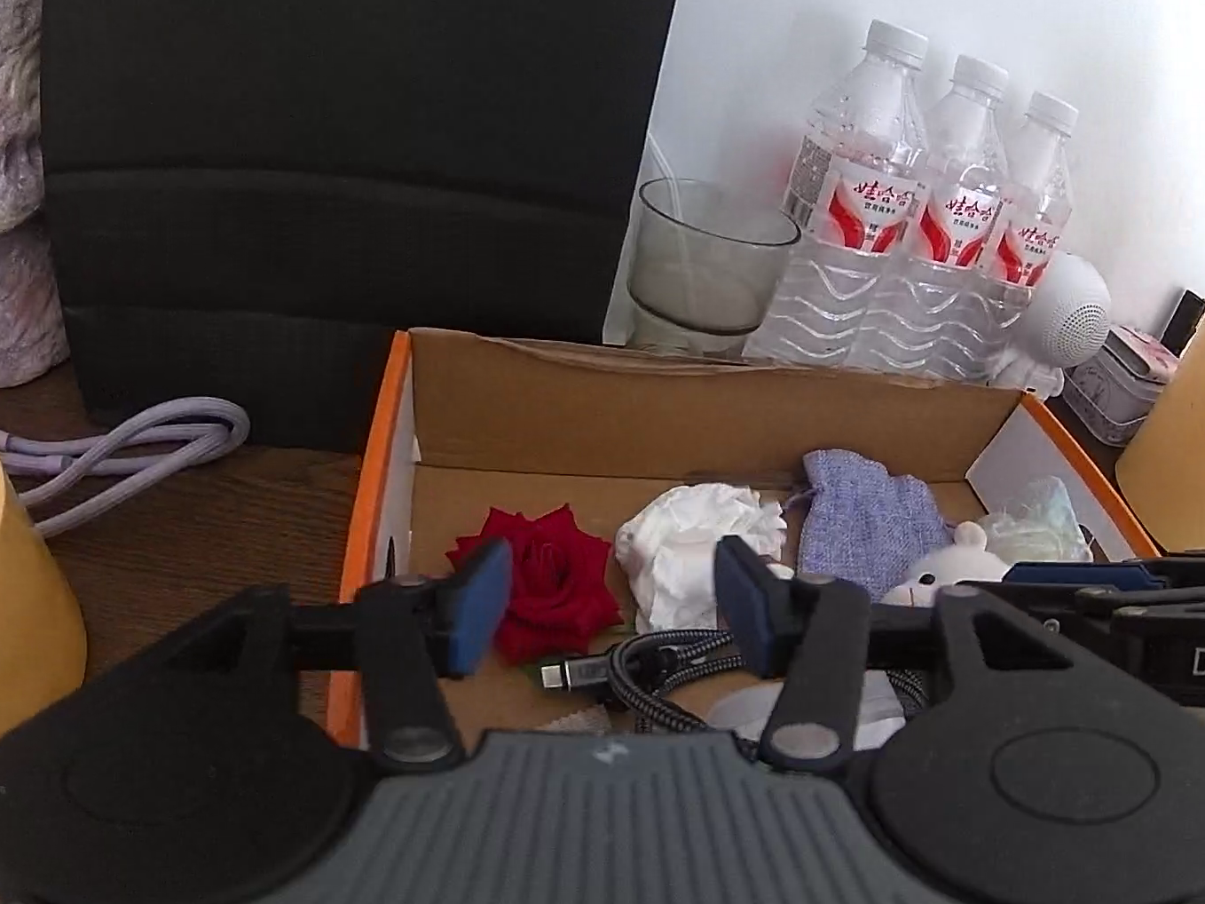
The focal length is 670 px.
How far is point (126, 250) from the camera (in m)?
0.219
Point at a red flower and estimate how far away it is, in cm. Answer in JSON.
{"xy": [560, 604], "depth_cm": 21.2}
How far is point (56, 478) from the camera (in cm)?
20.3
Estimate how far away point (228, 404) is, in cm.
23.6
